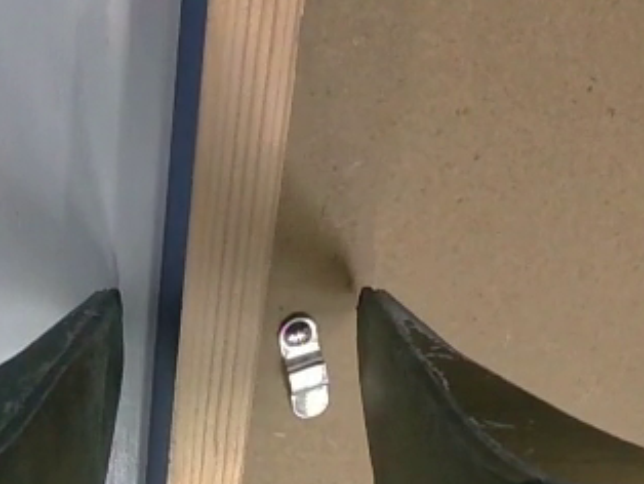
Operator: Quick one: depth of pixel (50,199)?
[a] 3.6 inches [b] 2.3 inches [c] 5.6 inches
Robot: [c]
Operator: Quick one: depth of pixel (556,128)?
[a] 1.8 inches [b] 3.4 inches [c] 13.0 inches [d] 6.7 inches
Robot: [d]
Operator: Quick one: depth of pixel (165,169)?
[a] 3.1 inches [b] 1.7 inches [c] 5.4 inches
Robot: [c]
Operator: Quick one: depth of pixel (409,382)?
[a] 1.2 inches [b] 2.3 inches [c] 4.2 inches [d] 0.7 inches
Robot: [c]
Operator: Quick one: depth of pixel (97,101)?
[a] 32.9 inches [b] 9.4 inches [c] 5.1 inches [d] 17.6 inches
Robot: [c]
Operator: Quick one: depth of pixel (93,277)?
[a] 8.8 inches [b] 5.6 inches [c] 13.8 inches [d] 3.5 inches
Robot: [b]
